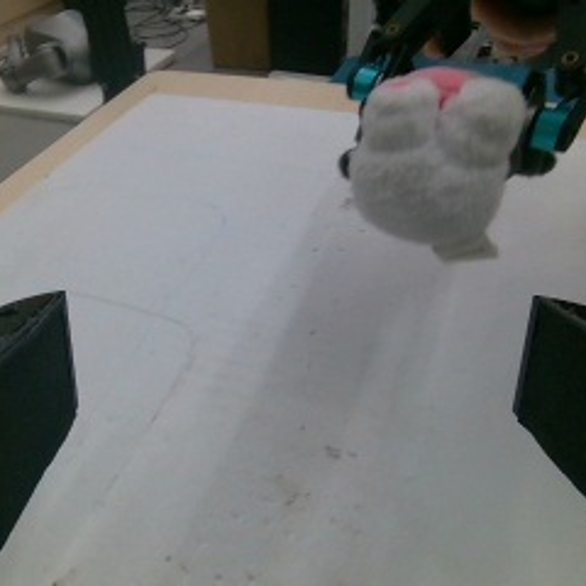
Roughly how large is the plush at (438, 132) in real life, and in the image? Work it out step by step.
True span ≈ 5.6 cm
Opposite edges: (414, 240), (453, 68)
Apparent span = √((453 − 414)² + (240 − 68)²) = 176 px
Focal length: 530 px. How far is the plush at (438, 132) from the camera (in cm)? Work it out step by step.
Depth = focal length × true span ÷ apparent span = 530 × 5.6 ÷ 176 = 16.9 cm
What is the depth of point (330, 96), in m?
0.618
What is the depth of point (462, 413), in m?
0.286
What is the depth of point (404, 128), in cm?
15.9
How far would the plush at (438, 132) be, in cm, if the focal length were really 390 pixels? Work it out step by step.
Depth = focal length × true span ÷ apparent span = 390 × 5.6 ÷ 176 = 12.4 cm
